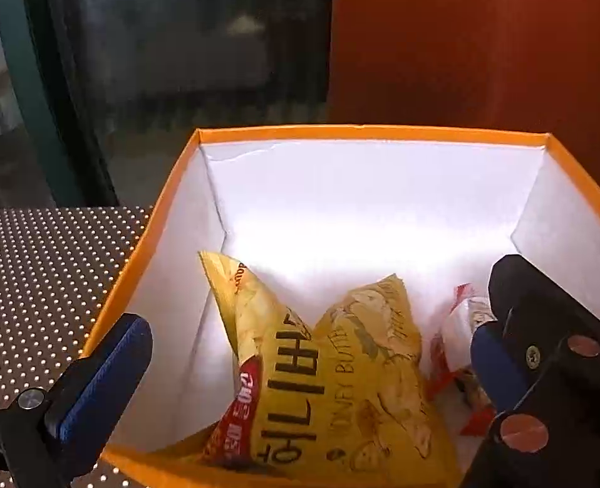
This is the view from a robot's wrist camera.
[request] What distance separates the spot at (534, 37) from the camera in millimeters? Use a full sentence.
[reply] The spot at (534, 37) sits 257 mm from the camera.
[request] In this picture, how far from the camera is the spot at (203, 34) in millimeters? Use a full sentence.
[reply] The camera is separated from the spot at (203, 34) by 446 mm.
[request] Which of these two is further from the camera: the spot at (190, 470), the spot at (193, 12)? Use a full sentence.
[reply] As for the spot at (190, 470) and the spot at (193, 12), the farther away is the spot at (193, 12).
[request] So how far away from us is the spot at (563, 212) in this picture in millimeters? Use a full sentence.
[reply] Relative to the camera, the spot at (563, 212) sits at a depth of 240 mm.
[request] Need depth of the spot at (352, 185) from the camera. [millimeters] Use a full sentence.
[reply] Measured from the camera, the spot at (352, 185) is 301 mm away.
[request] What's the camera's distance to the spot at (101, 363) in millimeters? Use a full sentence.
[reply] The spot at (101, 363) appears at a camera distance of 83 mm.
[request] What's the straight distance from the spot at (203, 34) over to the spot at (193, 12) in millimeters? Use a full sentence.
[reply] The straight-line distance between the spot at (203, 34) and the spot at (193, 12) is 34 mm.
